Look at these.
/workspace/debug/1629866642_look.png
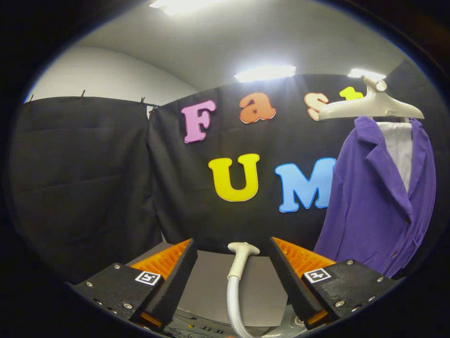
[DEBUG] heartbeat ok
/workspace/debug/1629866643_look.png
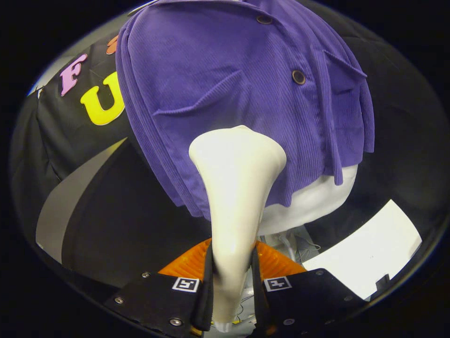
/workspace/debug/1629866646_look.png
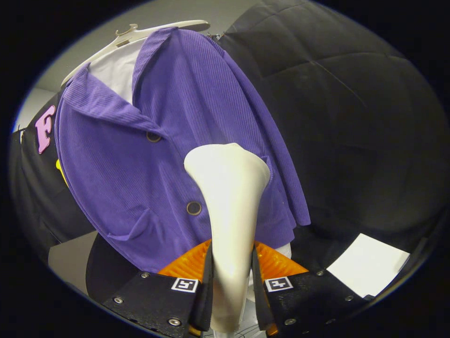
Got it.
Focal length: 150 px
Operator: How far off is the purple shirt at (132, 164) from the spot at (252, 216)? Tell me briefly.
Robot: approx 0.175 m
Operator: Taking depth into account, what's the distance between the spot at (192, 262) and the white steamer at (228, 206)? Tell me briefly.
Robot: Roughly 0.059 m.
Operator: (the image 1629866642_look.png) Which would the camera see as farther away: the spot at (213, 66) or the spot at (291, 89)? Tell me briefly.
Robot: The spot at (213, 66) is more distant.
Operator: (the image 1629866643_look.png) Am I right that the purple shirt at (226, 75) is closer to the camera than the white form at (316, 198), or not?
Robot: Yes
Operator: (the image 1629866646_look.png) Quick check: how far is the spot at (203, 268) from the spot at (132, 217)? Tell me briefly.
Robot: About 0.172 m.
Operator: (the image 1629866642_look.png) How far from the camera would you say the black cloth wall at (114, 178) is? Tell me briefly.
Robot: 0.776 m.
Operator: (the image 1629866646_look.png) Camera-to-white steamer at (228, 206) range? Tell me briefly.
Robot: Roughly 0.118 m.
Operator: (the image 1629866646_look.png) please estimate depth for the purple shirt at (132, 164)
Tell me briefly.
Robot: Somewhere near 0.188 m.
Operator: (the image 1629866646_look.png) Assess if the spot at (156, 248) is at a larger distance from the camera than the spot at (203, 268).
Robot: Yes
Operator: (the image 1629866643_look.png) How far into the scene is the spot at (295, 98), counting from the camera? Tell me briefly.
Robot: Somewhere near 0.156 m.
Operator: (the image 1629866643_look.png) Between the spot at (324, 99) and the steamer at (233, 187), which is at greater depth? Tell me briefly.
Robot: The spot at (324, 99), by depth.
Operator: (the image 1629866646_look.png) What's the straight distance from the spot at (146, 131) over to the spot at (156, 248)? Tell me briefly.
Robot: The distance is about 0.216 m.
